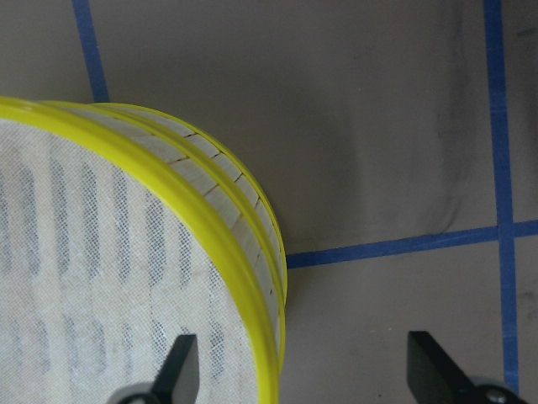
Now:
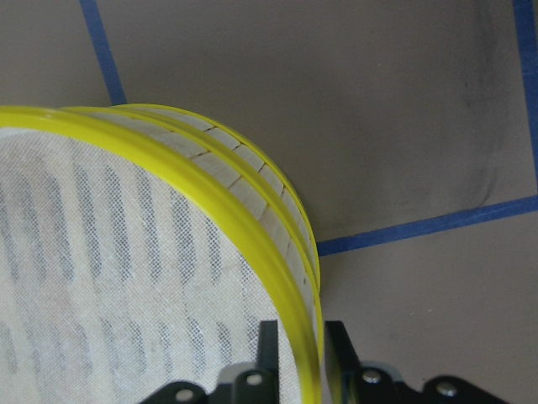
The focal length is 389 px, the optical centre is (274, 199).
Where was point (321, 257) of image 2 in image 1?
[289, 269]
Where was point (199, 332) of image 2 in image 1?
[163, 335]
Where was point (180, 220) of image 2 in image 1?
[153, 223]
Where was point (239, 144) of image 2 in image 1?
[218, 152]
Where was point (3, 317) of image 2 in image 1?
out of view
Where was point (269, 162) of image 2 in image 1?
[247, 173]
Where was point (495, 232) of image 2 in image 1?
[456, 258]
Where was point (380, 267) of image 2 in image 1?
[345, 283]
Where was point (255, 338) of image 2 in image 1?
[216, 345]
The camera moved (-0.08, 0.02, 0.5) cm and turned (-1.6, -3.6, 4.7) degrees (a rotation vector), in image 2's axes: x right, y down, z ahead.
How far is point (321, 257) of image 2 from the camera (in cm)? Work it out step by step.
Same point in image 1: (289, 269)
Lens distortion: small
Without the rotation = (289, 269) rotated by (1.6, 3.6, -4.7) degrees = (319, 256)
Disparity in x = 319 - 321 = -2 px, too small to triangulate
Estimated depth: about 25.4 cm
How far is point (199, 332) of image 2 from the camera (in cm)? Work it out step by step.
Same point in image 1: (163, 335)
Lens distortion: small
Without the rotation = (163, 335) rotated by (1.6, 3.6, -4.7) degrees = (201, 328)
Disparity in y = 328 - 332 = -4 px, too small to triangulate
Estimated depth: about 17.1 cm
